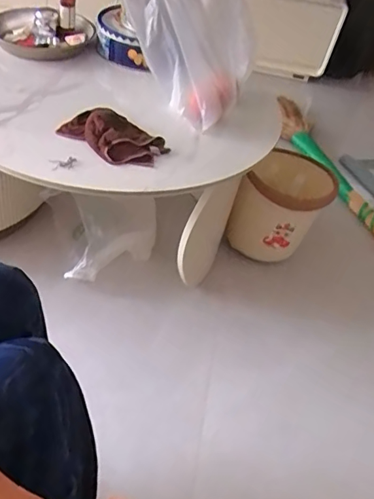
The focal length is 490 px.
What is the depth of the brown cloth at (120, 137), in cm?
95.4
